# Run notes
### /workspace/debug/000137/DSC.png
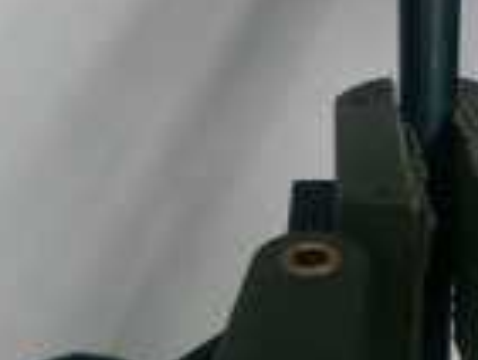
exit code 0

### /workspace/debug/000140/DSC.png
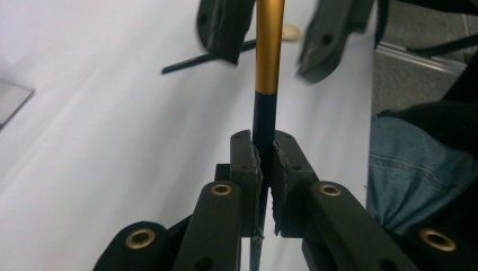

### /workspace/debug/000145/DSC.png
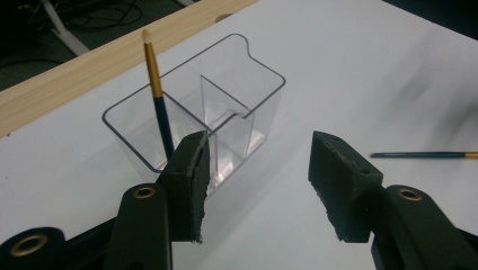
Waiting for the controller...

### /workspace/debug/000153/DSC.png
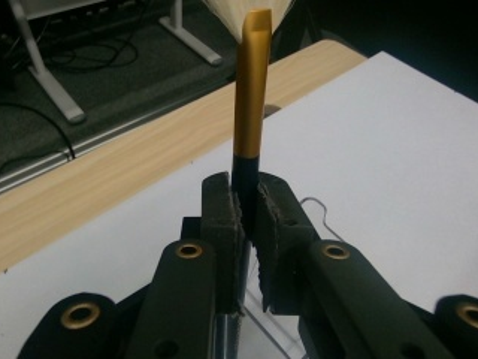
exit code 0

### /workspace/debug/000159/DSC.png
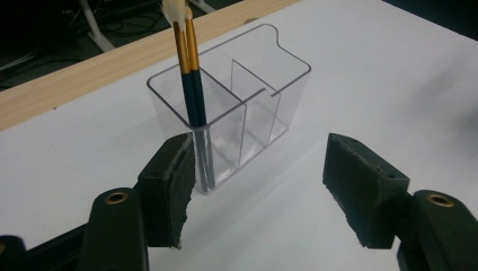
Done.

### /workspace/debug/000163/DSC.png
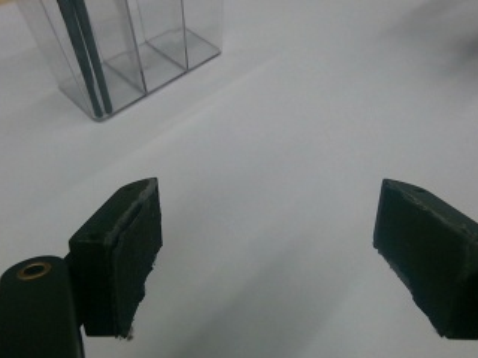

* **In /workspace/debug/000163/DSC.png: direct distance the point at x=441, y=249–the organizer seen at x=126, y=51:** 20.6 centimeters
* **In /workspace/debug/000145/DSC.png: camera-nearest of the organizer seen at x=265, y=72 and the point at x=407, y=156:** The organizer seen at x=265, y=72
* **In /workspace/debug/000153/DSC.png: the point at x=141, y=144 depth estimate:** 39.1 centimeters
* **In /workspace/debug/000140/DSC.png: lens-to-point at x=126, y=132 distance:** 21.2 centimeters
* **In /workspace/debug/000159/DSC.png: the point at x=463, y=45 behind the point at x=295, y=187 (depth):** 17.1 centimeters
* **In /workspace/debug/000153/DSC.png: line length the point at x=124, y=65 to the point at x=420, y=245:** 151.8 centimeters
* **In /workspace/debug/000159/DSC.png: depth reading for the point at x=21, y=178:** 23.2 centimeters
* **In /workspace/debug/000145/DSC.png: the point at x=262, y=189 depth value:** 24.0 centimeters
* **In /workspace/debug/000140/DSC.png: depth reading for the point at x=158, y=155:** 20.5 centimeters
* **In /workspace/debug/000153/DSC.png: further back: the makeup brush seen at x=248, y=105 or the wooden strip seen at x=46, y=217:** The wooden strip
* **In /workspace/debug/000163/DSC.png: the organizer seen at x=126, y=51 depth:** 20.9 centimeters
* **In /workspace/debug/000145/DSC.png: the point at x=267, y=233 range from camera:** 21.7 centimeters
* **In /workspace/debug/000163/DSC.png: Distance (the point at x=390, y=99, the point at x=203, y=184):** 17.1 centimeters
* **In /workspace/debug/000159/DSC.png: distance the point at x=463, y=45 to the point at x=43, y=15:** 176.1 centimeters
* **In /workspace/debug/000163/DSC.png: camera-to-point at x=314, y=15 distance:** 33.0 centimeters
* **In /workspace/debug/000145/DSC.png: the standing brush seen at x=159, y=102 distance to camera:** 16.9 centimeters
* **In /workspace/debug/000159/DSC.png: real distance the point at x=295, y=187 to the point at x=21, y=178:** 26.5 centimeters
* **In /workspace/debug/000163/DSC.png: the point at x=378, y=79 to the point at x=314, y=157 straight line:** 11.1 centimeters
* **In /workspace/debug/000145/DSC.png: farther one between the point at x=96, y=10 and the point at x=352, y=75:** The point at x=96, y=10
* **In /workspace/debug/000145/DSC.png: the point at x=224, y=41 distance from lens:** 20.4 centimeters
